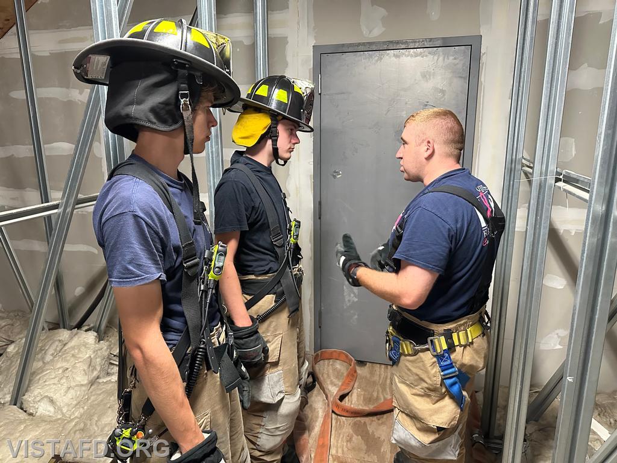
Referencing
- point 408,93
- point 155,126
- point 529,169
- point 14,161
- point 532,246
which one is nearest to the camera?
point 155,126

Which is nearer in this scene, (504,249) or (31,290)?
(504,249)

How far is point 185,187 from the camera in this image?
1096 mm

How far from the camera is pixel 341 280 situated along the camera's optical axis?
2.65m

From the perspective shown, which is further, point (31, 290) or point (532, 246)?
point (31, 290)

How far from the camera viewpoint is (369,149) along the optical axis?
2.40 meters

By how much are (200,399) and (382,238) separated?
167 centimetres

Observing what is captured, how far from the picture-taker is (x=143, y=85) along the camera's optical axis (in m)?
0.90

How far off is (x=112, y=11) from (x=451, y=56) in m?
1.72

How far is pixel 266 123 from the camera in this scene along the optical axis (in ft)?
5.50

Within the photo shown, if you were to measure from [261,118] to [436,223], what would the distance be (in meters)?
0.87

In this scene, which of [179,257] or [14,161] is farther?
[14,161]

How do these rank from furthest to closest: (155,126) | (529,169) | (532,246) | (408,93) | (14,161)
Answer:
(14,161) → (408,93) → (529,169) → (532,246) → (155,126)

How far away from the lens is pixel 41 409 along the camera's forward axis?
2090 millimetres

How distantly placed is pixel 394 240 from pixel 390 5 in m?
1.51

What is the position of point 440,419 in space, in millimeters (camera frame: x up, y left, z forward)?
(-667, -470, 1417)

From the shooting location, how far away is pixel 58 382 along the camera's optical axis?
2.24m

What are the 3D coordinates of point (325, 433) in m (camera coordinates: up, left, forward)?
(-1.05, -0.09, 2.07)

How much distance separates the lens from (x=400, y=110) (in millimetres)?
2295

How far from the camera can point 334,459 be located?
1984 millimetres

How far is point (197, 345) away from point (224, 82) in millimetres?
679

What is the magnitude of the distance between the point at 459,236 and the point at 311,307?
1.62 meters

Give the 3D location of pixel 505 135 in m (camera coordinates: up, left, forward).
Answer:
(0.53, -1.09, 2.21)
